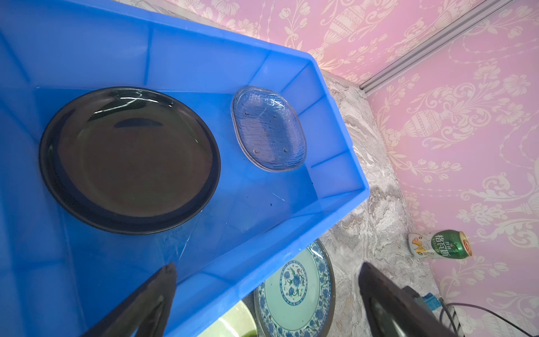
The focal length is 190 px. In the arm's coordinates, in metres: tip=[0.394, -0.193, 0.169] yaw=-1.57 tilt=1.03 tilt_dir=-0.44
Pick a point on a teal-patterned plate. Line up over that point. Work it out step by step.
Teal-patterned plate: pixel (294, 297)
Going straight down, the gripper lands at: (186, 265)
Gap right in the picture ~ 0.158 m
Gap up in the picture ~ -0.044 m
Picture right, in the arm's axes = (cos(yaw), sin(yaw)) = (cos(-1.57), sin(-1.57)) = (0.001, -1.000)
Picture up, in the arm's axes = (-sin(yaw), cos(yaw)) = (1.000, 0.001)
Move = gap right * picture right + gap up * picture up = 0.158 * (0.001, -1.000) + (-0.044) * (1.000, 0.001) = (-0.044, -0.158) m
New position = tip + move = (0.394, -0.193) + (-0.044, -0.158) = (0.350, -0.351) m
Length of the move = sqrt((-0.044)**2 + (-0.158)**2) = 0.164 m
Lined up before the move (within 0.02 m)? 0.164 >= 0.02, so no
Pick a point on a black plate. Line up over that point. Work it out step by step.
Black plate: pixel (130, 160)
Going straight down, the gripper lands at: (186, 265)
Gap right in the picture ~ -0.073 m
Gap up in the picture ~ 0.091 m
Picture right, in the arm's axes = (cos(yaw), sin(yaw)) = (cos(-1.57), sin(-1.57)) = (0.001, -1.000)
Picture up, in the arm's axes = (-sin(yaw), cos(yaw)) = (1.000, 0.001)
Move = gap right * picture right + gap up * picture up = -0.073 * (0.001, -1.000) + 0.091 * (1.000, 0.001) = (0.091, 0.073) m
New position = tip + move = (0.394, -0.193) + (0.091, 0.073) = (0.485, -0.120) m
Length of the move = sqrt(0.091**2 + 0.073**2) = 0.117 m
Lined up before the move (within 0.02 m)? 0.117 >= 0.02, so no
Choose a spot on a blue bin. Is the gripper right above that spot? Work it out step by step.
Blue bin: pixel (75, 47)
Going straight down, the gripper lands at: (186, 265)
Gap right in the picture ~ -0.131 m
Gap up in the picture ~ 0.162 m
Picture right, in the arm's axes = (cos(yaw), sin(yaw)) = (cos(-1.57), sin(-1.57)) = (0.001, -1.000)
Picture up, in the arm's axes = (-sin(yaw), cos(yaw)) = (1.000, 0.001)
Move = gap right * picture right + gap up * picture up = -0.131 * (0.001, -1.000) + 0.162 * (1.000, 0.001) = (0.162, 0.131) m
New position = tip + move = (0.394, -0.193) + (0.162, 0.131) = (0.556, -0.062) m
Length of the move = sqrt(0.162**2 + 0.131**2) = 0.208 m
Lined up (within 0.02 m)? 0.208 >= 0.02, so no
